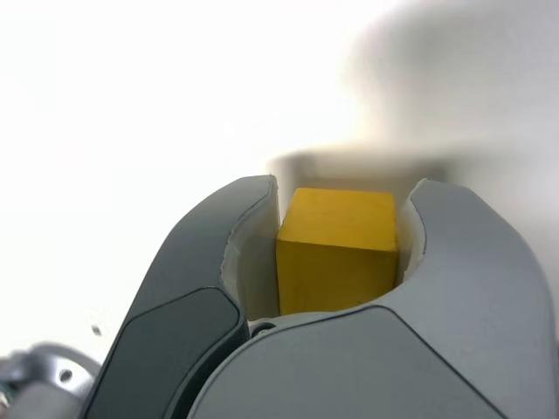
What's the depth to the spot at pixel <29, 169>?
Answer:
21.5 cm from the camera.
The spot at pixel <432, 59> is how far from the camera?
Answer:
About 13.4 cm from the camera.
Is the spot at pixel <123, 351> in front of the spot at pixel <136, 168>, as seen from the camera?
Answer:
Yep.
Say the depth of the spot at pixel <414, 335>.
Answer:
Maybe 5.7 cm.
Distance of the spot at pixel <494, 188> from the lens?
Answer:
It's 15.2 cm away.
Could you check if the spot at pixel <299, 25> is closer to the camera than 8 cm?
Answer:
Nope.
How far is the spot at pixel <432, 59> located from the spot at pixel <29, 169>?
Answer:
Just about 23.6 cm.
